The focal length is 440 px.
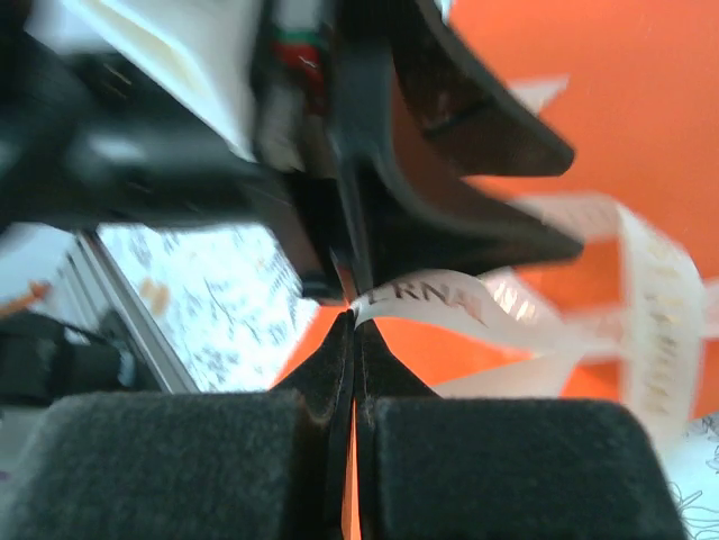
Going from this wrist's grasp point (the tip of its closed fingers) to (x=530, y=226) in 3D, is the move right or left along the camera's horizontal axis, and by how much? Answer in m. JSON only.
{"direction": "right", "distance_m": 0.055}

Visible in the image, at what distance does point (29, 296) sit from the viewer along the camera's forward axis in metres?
0.692

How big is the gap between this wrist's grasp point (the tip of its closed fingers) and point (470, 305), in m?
0.041

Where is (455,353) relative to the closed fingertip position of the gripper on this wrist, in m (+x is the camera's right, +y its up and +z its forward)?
(0.054, -0.028, 0.095)

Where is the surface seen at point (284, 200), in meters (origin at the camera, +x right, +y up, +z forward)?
(-0.019, 0.016, 0.106)

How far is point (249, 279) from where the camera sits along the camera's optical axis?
1.354 feet

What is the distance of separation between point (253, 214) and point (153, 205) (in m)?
0.032

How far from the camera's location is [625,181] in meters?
0.209

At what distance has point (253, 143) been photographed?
90mm

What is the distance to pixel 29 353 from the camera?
0.393 m

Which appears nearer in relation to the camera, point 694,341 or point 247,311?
point 694,341

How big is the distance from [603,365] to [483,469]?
0.213m

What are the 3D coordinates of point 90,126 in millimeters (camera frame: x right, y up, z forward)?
(-71, 37, 115)

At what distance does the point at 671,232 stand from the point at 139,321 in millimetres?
515

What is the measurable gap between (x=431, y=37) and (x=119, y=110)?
8.6 centimetres

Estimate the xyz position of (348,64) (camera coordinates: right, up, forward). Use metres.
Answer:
(-0.002, 0.038, 0.083)

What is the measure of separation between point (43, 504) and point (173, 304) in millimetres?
486

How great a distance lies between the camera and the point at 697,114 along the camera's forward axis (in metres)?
0.198

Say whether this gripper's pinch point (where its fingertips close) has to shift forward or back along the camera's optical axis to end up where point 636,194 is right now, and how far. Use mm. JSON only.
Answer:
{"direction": "forward", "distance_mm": 57}

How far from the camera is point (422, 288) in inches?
5.87

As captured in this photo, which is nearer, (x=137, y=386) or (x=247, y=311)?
(x=247, y=311)

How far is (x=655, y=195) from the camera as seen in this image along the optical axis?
203 millimetres

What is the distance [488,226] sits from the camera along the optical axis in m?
0.124

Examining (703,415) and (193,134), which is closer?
(193,134)

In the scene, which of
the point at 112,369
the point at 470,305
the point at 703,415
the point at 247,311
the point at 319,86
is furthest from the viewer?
the point at 112,369

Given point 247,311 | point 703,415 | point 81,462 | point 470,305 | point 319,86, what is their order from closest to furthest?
point 81,462
point 319,86
point 470,305
point 703,415
point 247,311
